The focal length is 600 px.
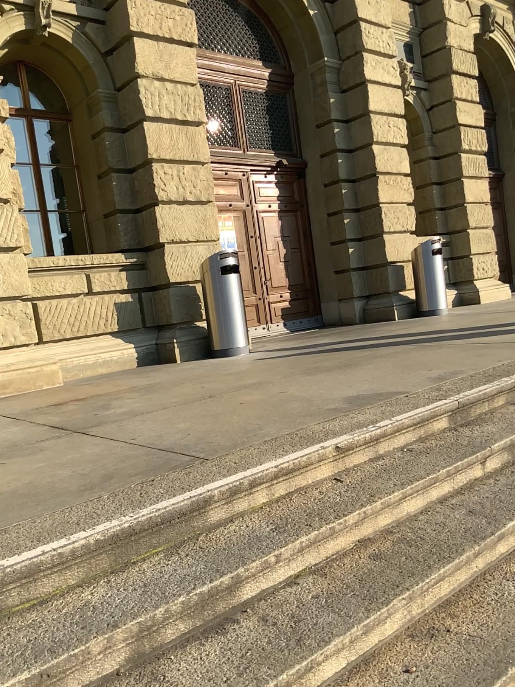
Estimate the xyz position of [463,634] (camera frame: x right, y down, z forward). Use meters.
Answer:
(0.61, 0.87, 1.81)

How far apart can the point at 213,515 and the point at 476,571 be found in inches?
37.4

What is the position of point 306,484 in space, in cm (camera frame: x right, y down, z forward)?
(20, 57, 243)

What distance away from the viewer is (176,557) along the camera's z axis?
1912mm

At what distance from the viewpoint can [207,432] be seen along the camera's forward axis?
2.95 m

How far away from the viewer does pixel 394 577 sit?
1.93 meters

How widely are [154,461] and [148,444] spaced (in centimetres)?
28

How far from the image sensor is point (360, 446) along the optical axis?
2.74m

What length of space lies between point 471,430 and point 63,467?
1.94 metres

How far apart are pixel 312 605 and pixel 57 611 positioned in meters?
0.73

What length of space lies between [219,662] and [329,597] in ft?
1.39

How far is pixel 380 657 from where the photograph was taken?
67.6 inches

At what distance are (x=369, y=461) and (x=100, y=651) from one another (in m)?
1.44

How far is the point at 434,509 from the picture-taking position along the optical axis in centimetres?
239

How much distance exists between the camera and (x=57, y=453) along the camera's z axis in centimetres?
275

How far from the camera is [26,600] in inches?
66.5

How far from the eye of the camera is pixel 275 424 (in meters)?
3.00

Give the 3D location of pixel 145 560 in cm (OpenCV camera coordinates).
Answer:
(-36, 69, 191)
